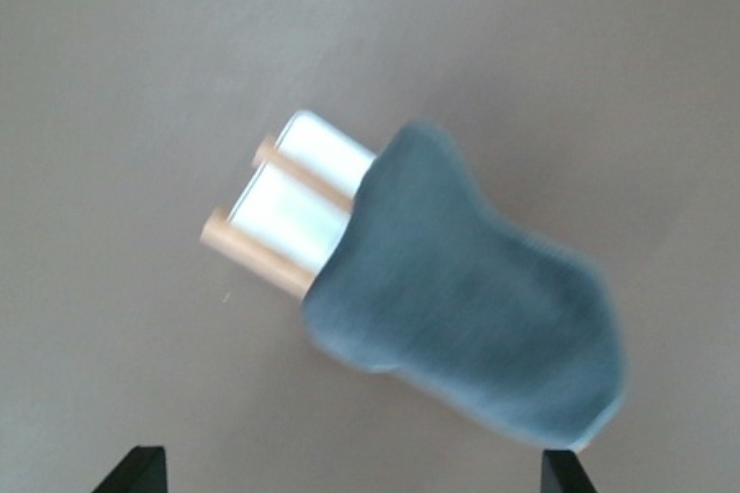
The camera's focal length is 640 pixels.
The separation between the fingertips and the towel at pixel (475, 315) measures 18.3 cm.
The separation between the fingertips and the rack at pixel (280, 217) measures 28.8 cm.
